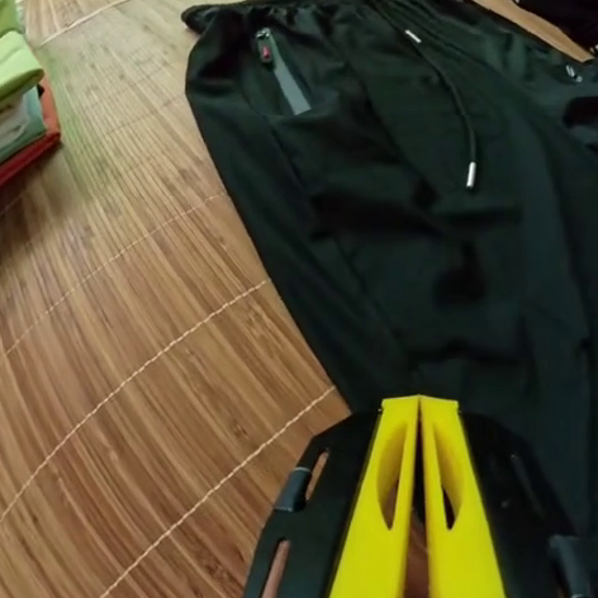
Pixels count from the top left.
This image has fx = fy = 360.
Range to the spot at [477, 279]? Report lengths in centimetres.
22.6 centimeters
I'd like to know the distance between the spot at [175, 246] and the spot at [221, 376]. Report lengths in centimetres.
9.6 centimeters
What's the camera's distance to the spot at [210, 186]? Report lengths in centimetres.
26.7 centimeters
What's the z-distance of the spot at [136, 307] from the camera? Report lengths in centimetres.
22.2 centimeters
Depth comparison between the spot at [175, 246] and the spot at [237, 501]: which is farther?
the spot at [175, 246]
